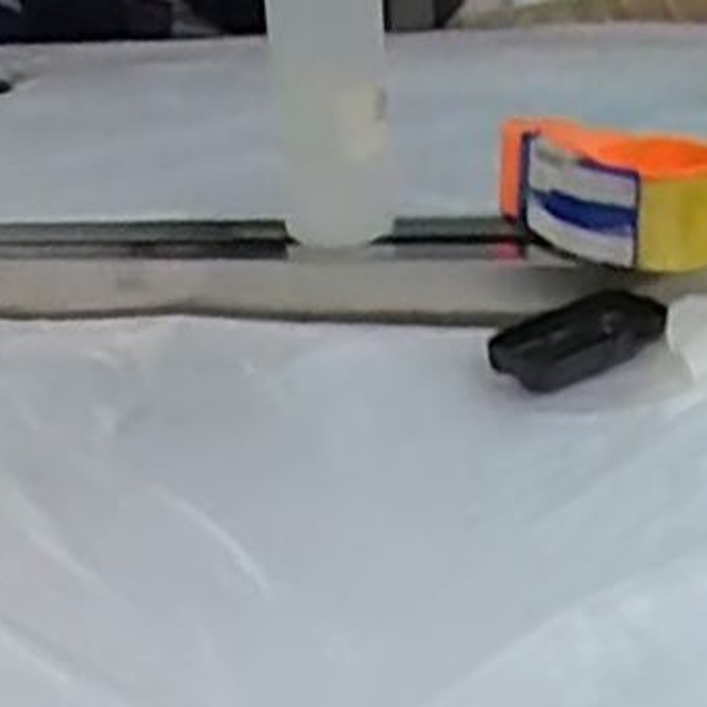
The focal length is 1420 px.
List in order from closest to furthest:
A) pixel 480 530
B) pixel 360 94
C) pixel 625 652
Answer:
pixel 625 652 → pixel 480 530 → pixel 360 94

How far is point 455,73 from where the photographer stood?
1441 millimetres

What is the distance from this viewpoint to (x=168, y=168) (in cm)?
134.7

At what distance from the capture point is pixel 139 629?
62.6 centimetres

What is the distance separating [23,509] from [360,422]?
0.188 meters

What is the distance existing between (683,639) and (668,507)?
0.111 meters

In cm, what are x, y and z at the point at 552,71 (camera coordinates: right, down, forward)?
(19.8, -27.8, 145.5)

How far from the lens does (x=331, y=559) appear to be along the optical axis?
666 mm

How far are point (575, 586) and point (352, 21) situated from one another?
438 millimetres

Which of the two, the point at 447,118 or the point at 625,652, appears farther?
the point at 447,118

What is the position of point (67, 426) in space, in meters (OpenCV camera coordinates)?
(-0.164, 0.042, 0.810)

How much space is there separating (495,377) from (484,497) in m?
0.137

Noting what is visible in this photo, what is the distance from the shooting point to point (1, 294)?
0.980m

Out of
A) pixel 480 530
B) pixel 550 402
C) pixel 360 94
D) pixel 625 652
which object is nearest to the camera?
pixel 625 652

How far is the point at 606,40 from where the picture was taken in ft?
4.862

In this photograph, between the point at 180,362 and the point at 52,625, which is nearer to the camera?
the point at 52,625

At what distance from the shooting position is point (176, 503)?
71.9 centimetres

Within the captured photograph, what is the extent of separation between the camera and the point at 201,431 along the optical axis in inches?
30.95

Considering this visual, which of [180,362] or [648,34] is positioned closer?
[180,362]

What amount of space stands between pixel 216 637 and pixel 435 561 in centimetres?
11.4

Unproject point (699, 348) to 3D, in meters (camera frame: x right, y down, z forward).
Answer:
(0.202, -0.003, 0.837)

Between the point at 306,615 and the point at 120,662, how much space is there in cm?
8.5

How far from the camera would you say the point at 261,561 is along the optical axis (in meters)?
0.670
